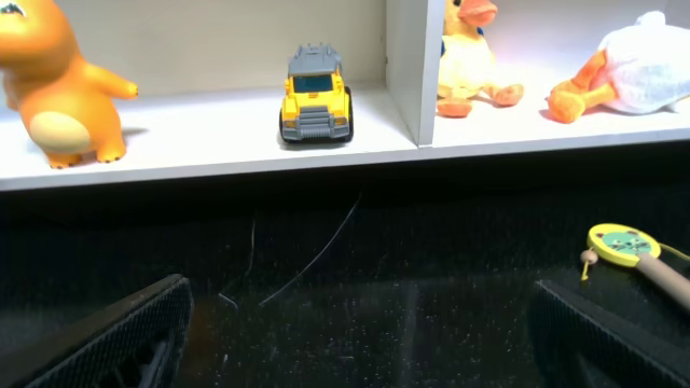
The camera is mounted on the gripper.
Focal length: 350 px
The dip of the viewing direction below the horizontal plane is 33 deg.
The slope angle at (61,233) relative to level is 0 deg.
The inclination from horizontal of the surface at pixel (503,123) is 1 deg.
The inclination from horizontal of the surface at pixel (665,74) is 65 deg.
